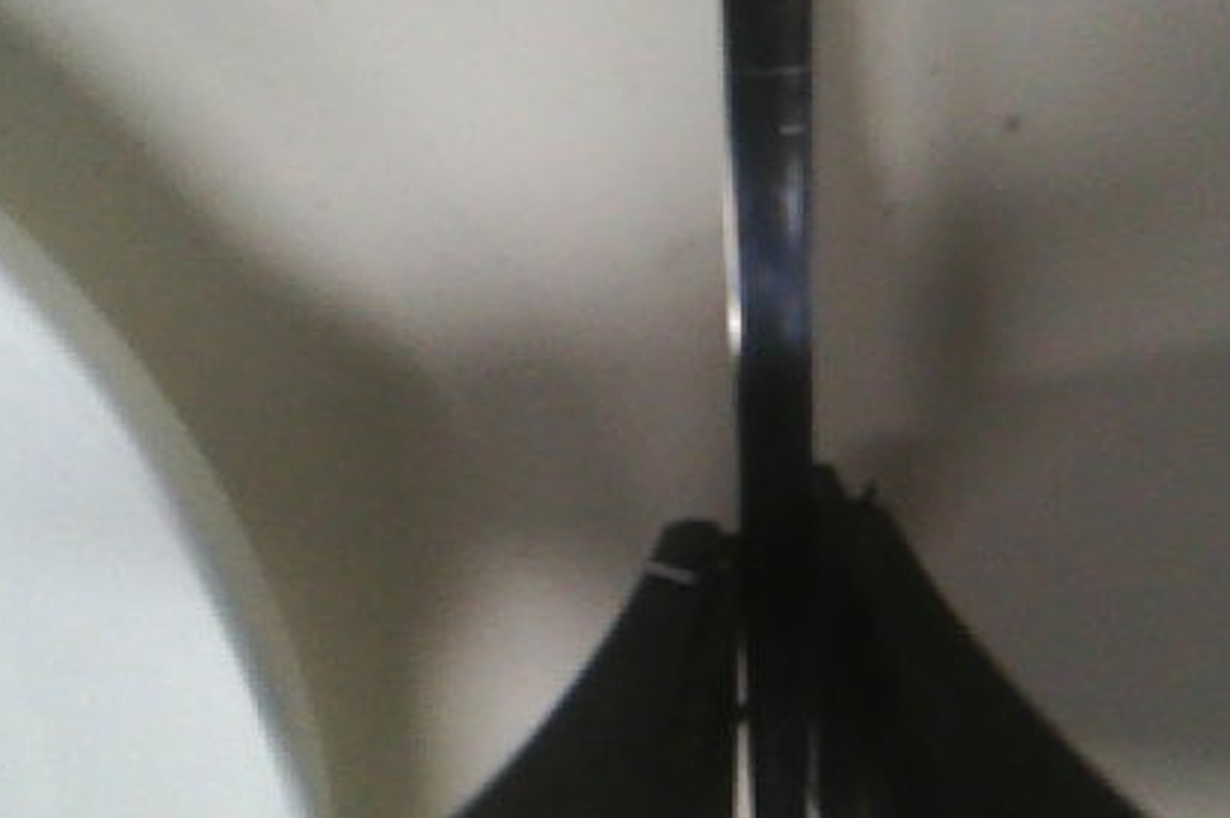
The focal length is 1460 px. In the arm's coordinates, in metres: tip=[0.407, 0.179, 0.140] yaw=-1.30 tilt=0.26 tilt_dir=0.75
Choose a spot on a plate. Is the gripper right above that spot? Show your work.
Plate: at (63, 786)
Spot straight below the gripper: (813, 555)
Error right in the image ≈ -0.073 m
Error up in the image ≈ -0.022 m
Image right, in the arm's axes = (cos(yaw), sin(yaw)) = (cos(-1.30), sin(-1.30)) = (0.267, -0.964)
Image up, in the arm's axes = (-sin(yaw), cos(yaw)) = (0.964, 0.267)
Move = error right × image right + error up × image up = -0.073 × (0.267, -0.964) + (-0.022) × (0.964, 0.267) = (-0.041, 0.064) m
Goal = tip + move = (0.407, 0.179) + (-0.041, 0.064) = (0.366, 0.243) m
Distance to move = √((-0.041)² + 0.064²) = 0.076 m
Lined up (within 0.02 m)? 0.076 ≥ 0.02, so no
